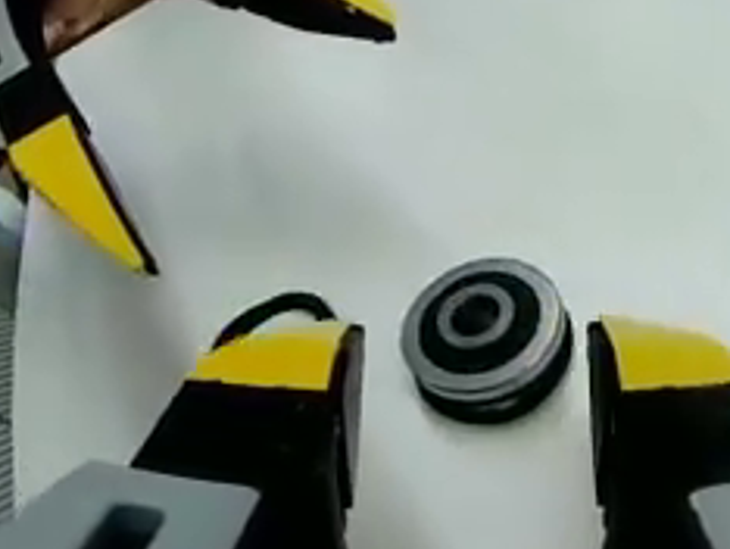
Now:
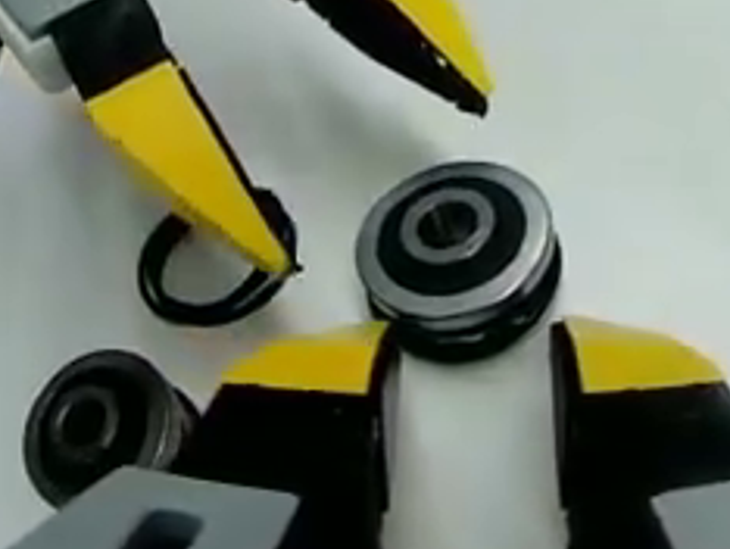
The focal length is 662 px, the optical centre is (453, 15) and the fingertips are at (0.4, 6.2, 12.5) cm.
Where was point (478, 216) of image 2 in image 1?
[501, 306]
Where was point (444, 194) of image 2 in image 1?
[471, 290]
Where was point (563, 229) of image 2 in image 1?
[572, 304]
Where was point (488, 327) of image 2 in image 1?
[517, 394]
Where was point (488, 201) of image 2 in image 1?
[507, 292]
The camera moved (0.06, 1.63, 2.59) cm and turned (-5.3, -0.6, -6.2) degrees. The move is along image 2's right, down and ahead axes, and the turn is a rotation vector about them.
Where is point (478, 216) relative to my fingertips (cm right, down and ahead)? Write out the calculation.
Same point in image 1: (501, 306)
Lens distortion: too large to triangulate
Depth ≈ 13.1 cm
Right of the camera = (x − centre x) × depth ÷ focal length = (478 − 453) × 13.1 ÷ 662 = 0.5 cm
Down from the camera = (y − centre y) × depth ÷ focal length = (216 − 15) × 13.1 ÷ 662 = 4.0 cm
From the fingertips = (right, down, depth) − fingertips = (0.5, 4.0, 13.1) − (0.4, 6.2, 12.5) = (0.1, -2.2, 0.6) cm
Between the fingers? no
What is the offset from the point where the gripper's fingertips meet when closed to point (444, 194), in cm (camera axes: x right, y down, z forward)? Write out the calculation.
Same point in image 1: (471, 290)
Lens distortion: too large to triangulate
Depth ≈ 13.8 cm
Right of the camera = (x − centre x) × depth ÷ focal length = (444 − 453) × 13.8 ÷ 662 = -0.2 cm
Down from the camera = (y − centre y) × depth ÷ focal length = (194 − 15) × 13.8 ÷ 662 = 3.7 cm
From the fingertips = (right, down, depth) − fingertips = (-0.2, 3.7, 13.8) − (0.4, 6.2, 12.5) = (-0.6, -2.5, 1.3) cm
Between the fingers? no
